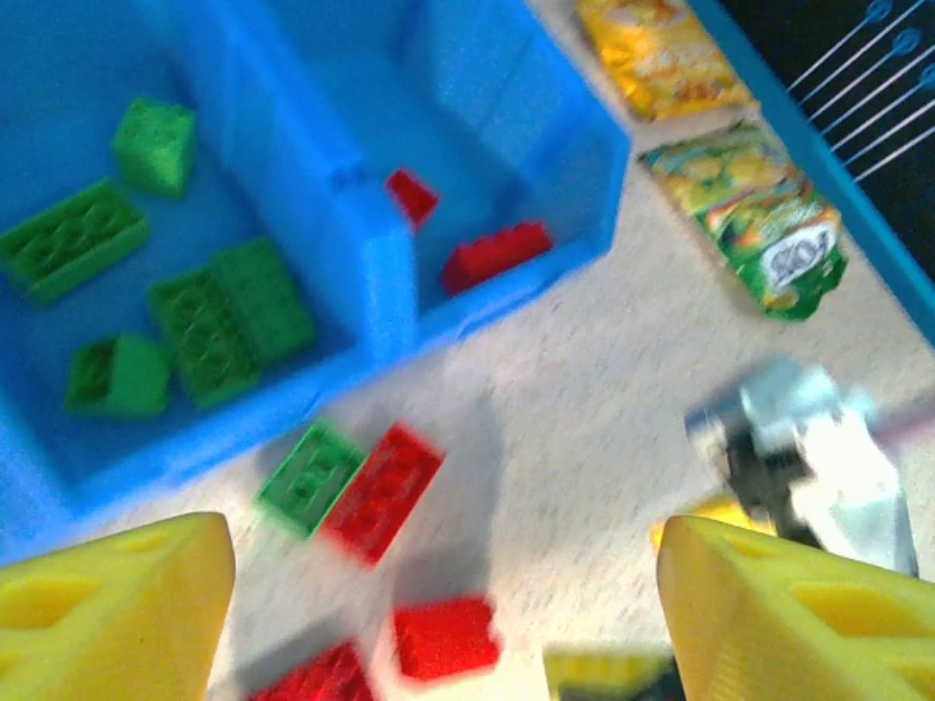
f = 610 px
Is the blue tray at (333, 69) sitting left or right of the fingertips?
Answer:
Left.
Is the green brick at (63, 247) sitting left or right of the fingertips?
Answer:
Left.
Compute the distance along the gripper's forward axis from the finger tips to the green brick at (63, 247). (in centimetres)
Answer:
Looks like 20.3 centimetres.
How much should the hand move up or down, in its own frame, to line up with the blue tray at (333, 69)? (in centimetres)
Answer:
You'd move 4.1 centimetres up.
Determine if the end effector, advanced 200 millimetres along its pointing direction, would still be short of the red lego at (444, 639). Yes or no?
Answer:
no
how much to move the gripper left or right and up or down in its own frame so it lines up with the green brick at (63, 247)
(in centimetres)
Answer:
Shift 18.4 centimetres left and 2.5 centimetres down.
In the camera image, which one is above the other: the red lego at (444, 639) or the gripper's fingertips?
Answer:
The gripper's fingertips appear above the red lego at (444, 639) in the camera image.
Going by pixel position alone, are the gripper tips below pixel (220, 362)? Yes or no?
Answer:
Yes.
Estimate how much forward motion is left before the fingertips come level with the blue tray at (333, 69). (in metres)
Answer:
I'd say 0.373 metres.
